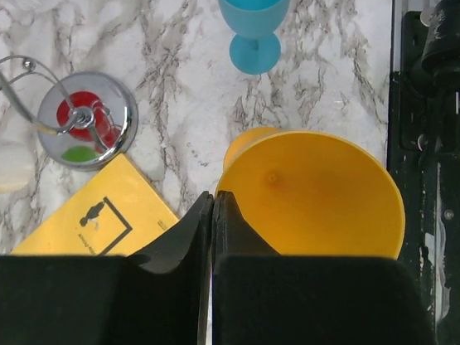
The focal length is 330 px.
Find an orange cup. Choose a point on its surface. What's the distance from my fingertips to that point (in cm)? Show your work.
Where the fingertips would meet: at (215, 199), depth ≈ 14.9 cm
Orange cup: at (312, 196), depth ≈ 19.0 cm
Forward = object depth - fingertip depth = 19.0 - 14.9 = 4.1 cm
Right of the fingertips ≈ 5.4 cm
Down from the fingertips ≈ 0.3 cm
Total distance = √(forward² + right² + down²) = √(4.1² + 5.4² + 0.3²) = 6.8 cm
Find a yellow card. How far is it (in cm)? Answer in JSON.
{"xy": [100, 213], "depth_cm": 44.4}
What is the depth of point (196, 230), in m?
0.10
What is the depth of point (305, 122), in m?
0.45
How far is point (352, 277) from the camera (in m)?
0.03
